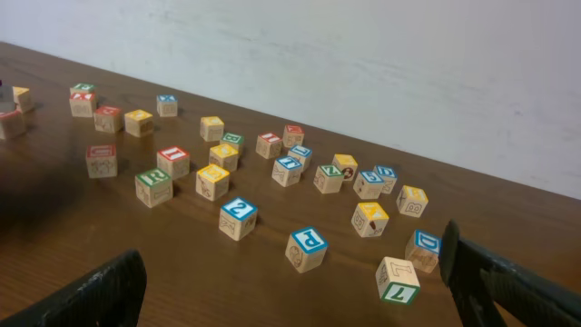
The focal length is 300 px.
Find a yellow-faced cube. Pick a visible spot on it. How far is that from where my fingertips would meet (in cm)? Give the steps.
Where the fingertips would meet: at (287, 270), depth ≈ 9.5 cm
Yellow-faced cube: at (412, 198), depth ≈ 40.8 cm
Forward = object depth - fingertip depth = 40.8 - 9.5 = 31.3 cm
Right of the fingertips ≈ 17.3 cm
Down from the fingertips ≈ 1.5 cm
Straight-line distance = √(forward² + right² + down²) = √(31.3² + 17.3² + 1.5²) = 35.8 cm
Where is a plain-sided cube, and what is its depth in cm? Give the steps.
Location: (396, 278)
Edge pixels: (395, 303), (400, 259)
Size in pixels = √((400 - 395)² + (303 - 259)²) = 44 px
Actual size ≈ 4.2 cm
Distance = focal length · actual size / size in pixels = 300 · 4.2 / 44 = 28.6 cm
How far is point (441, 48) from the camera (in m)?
0.503
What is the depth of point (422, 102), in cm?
55.0
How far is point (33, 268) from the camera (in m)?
0.250
